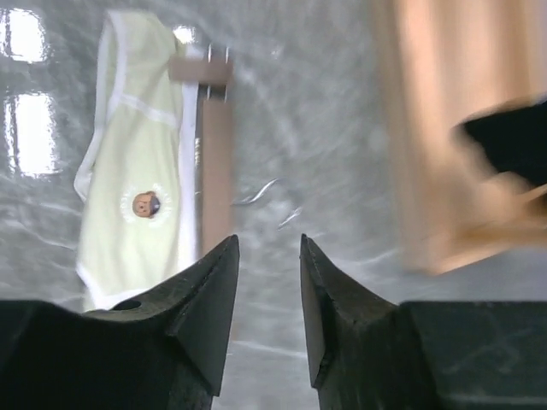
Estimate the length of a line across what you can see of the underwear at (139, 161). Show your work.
Actual size ≈ 9.0 cm
Edges: (83, 160), (193, 162)
Size in the image = √((193 − 83)² + (162 − 160)²) = 110 px
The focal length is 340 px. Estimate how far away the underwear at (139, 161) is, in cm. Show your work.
Distance from the camera = focal length × actual size ÷ size in the image = 340 × 9.0 ÷ 110 = 27.8 cm
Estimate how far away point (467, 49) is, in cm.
44.3
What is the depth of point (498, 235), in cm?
39.2
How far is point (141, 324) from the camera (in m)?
0.05
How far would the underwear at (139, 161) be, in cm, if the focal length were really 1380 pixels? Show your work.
Distance from the camera = focal length × actual size ÷ size in the image = 1380 × 9.0 ÷ 110 = 112.9 cm
